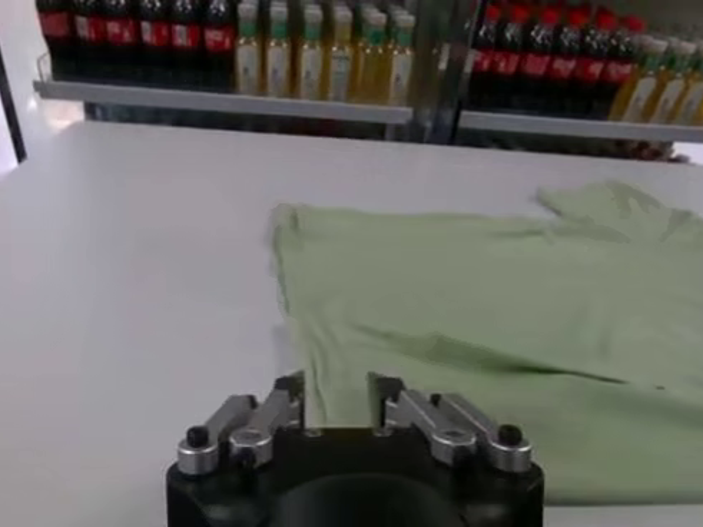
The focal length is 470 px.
Query: How far is the spot at [245, 72] from where the picture was taken, in inches?
Result: 42.5 inches.
Query: From where this photo was taken, how far away is the spot at [660, 53], in inches?
Result: 47.2 inches.
Query: If I'm looking through this camera, how far away is the spot at [670, 204], in inches?
Result: 26.3 inches.
